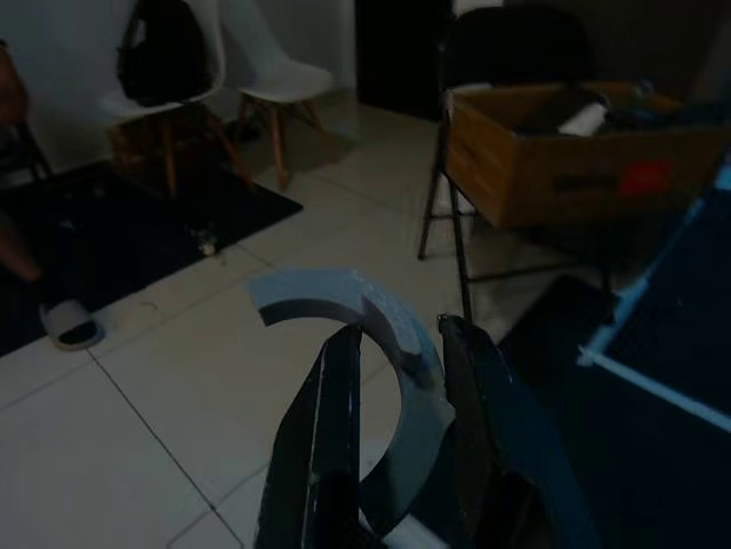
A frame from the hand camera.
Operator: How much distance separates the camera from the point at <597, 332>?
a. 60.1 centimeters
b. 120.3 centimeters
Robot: b
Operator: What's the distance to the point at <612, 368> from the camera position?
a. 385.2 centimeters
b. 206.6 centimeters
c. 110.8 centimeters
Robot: c
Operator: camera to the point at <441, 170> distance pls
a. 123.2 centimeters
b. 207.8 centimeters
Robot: a
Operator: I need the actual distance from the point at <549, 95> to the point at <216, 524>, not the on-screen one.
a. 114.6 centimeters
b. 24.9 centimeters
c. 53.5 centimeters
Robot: a
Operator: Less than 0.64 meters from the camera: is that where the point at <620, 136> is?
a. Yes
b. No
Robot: b
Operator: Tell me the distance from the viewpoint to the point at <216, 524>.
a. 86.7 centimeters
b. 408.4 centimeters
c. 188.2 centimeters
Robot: a
